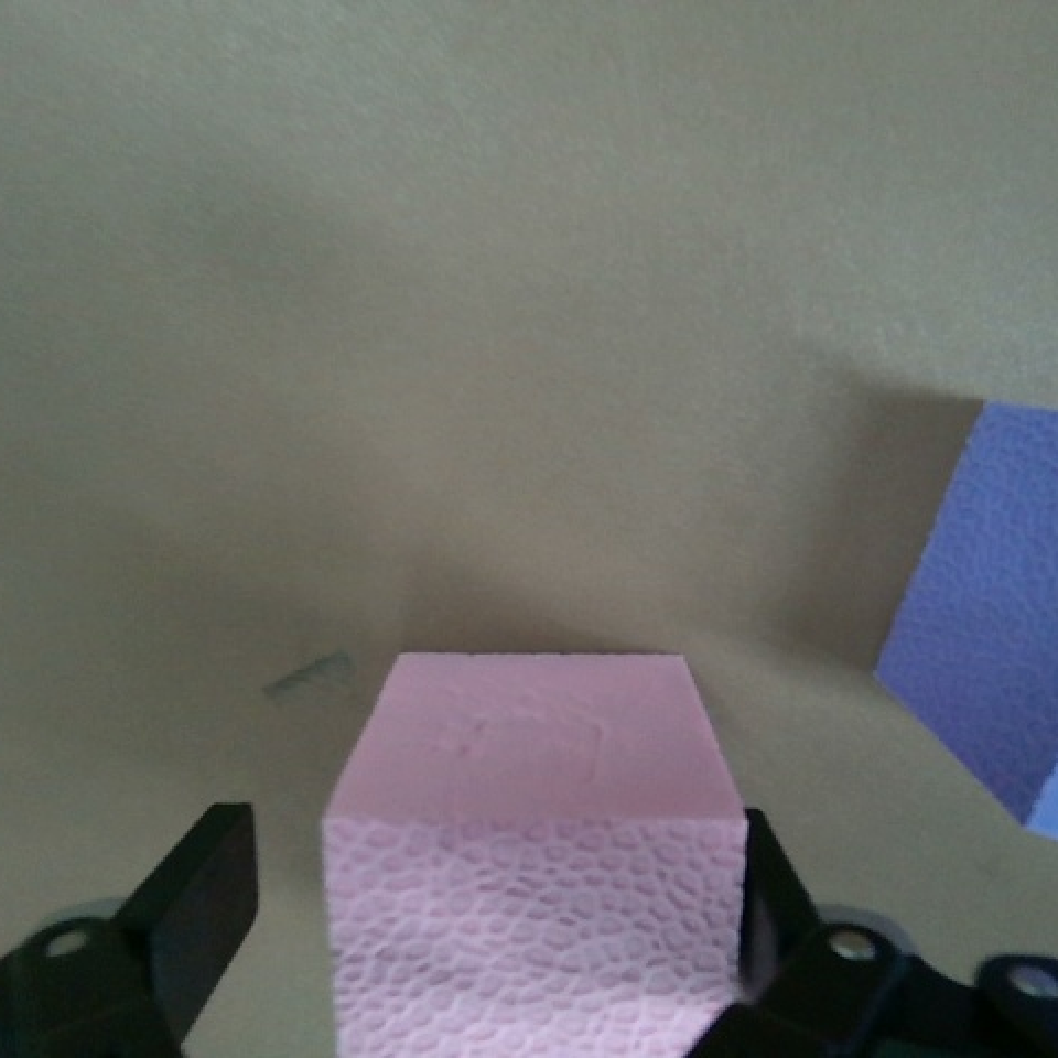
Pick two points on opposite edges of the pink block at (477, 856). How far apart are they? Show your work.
Physical span ≈ 5.9 cm
Endpoints: (325, 856), (743, 856)
Span in pixels = 743 − 325 = 418 px
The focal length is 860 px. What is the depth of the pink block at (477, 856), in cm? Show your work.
Distance = focal length × physical span ÷ span in pixels = 860 × 5.9 ÷ 418 = 12.1 cm
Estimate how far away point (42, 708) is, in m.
0.182
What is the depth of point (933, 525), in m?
0.170
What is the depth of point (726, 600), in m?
0.175
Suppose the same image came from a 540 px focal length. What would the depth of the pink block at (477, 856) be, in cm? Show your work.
Distance = focal length × physical span ÷ span in pixels = 540 × 5.9 ÷ 418 = 7.6 cm
